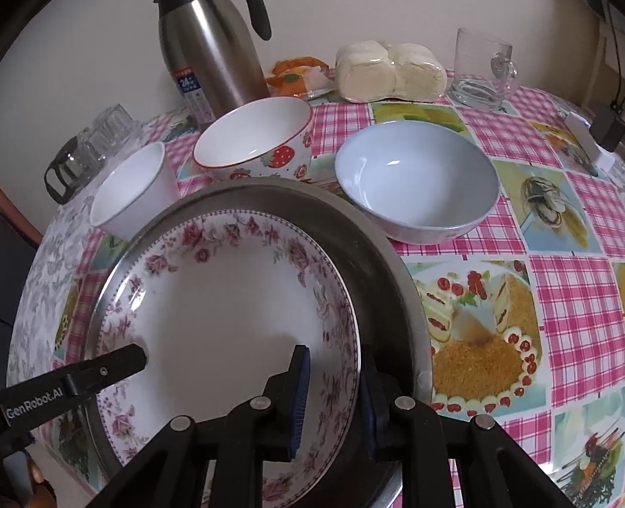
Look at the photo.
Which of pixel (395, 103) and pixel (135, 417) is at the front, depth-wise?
Looks like pixel (135, 417).
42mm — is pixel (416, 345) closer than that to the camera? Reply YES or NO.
NO.
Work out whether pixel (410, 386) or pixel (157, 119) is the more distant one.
Pixel (157, 119) is further away.
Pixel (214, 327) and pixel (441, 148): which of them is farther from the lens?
Pixel (441, 148) is farther.
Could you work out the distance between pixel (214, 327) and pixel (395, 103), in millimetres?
Looks like 330mm.
